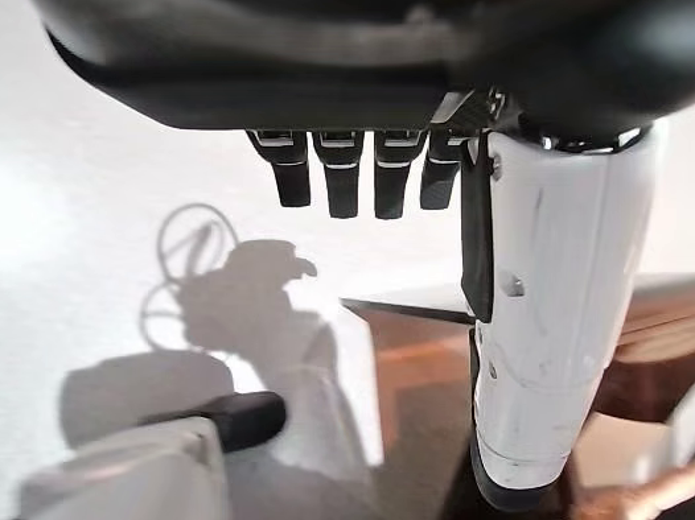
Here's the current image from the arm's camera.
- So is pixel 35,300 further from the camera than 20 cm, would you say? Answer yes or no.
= yes
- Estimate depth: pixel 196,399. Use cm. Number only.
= 55.2
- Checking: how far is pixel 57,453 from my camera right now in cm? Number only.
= 50.9
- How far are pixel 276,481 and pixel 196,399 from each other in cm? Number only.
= 14.5
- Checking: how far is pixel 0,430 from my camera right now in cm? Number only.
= 50.2
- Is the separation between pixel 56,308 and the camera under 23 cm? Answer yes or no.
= no
